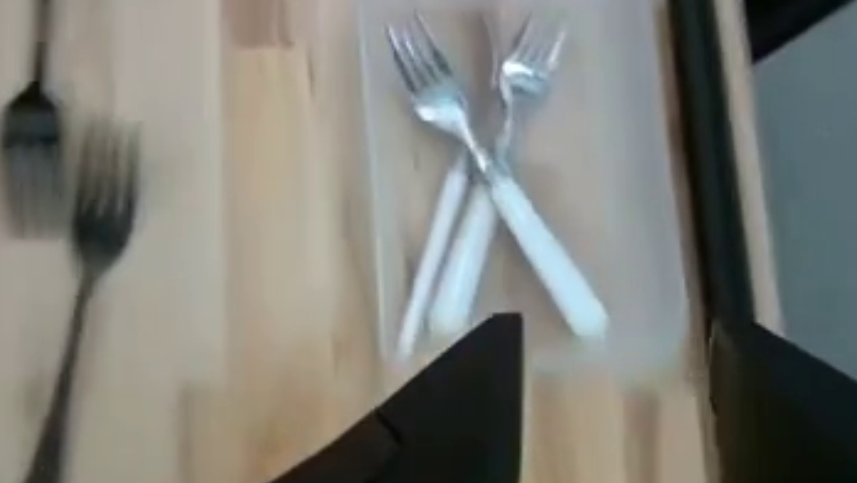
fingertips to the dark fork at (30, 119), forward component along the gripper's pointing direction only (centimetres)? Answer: Approximately 21.9 cm.
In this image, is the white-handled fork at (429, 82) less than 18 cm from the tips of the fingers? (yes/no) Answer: No
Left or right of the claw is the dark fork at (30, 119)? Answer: Pretty sure it's left.
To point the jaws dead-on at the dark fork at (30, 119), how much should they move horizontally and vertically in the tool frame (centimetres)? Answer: Move 22.0 cm to the left and 2.1 cm down.
